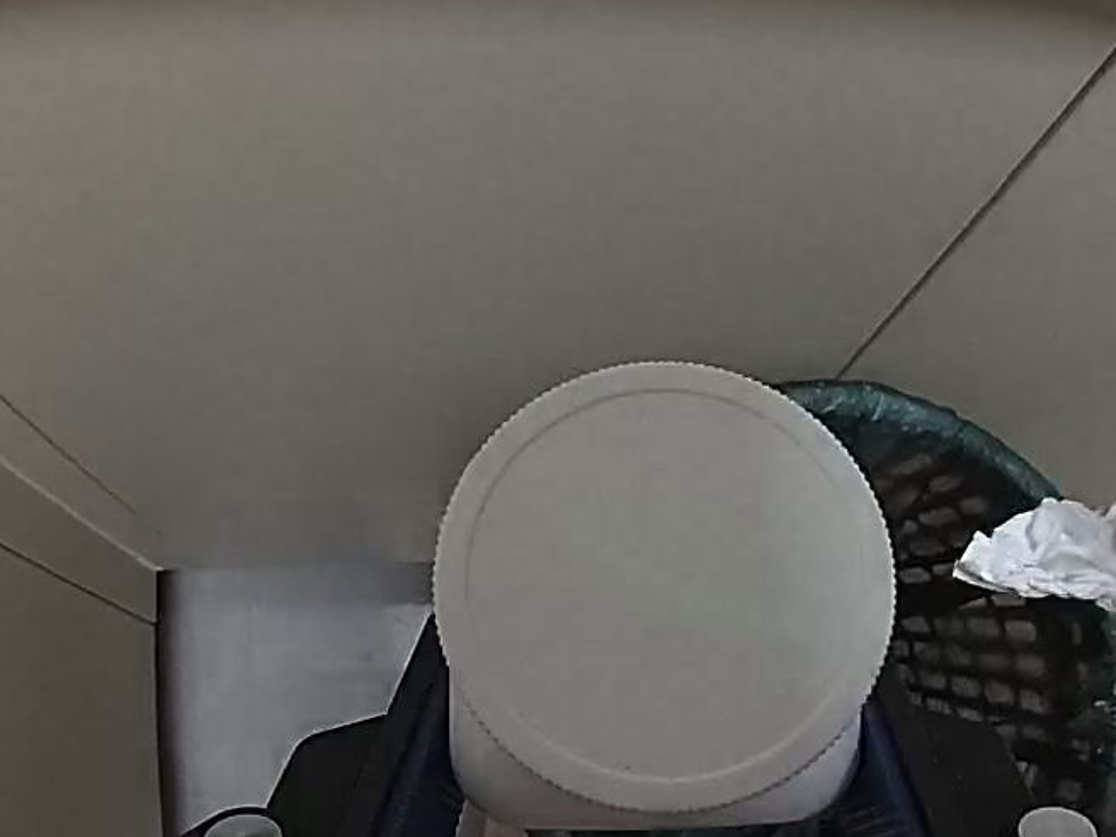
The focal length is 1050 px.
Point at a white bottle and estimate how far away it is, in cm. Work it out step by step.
Location: (664, 603)
Edges: (653, 363), (674, 829)
Span in the image = √((674 - 653)² + (829 - 363)²) = 466 px
Real span ≈ 3.8 cm
Depth = focal length · real span / span in the image = 1050 · 3.8 / 466 = 8.6 cm
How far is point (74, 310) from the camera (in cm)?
33.9
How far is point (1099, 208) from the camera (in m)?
0.338
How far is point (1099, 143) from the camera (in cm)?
30.0
